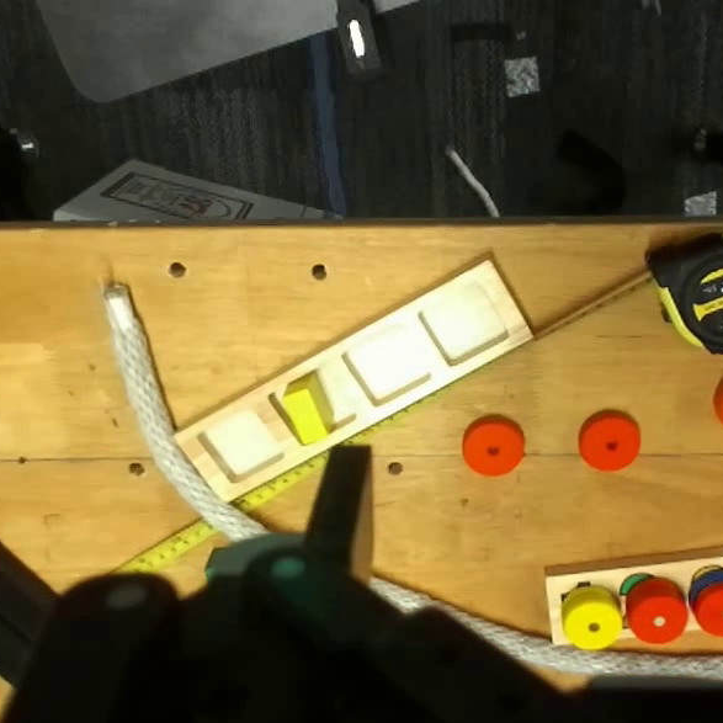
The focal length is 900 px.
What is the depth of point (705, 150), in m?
1.307
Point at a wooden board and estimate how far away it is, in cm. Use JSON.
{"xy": [234, 407], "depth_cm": 53.0}
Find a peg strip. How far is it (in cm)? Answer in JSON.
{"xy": [569, 581], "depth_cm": 57.5}
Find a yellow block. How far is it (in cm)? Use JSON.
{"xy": [308, 407], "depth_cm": 52.7}
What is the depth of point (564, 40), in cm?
128.7
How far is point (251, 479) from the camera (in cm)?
55.0
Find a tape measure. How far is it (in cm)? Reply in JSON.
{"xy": [717, 294], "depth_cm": 47.3}
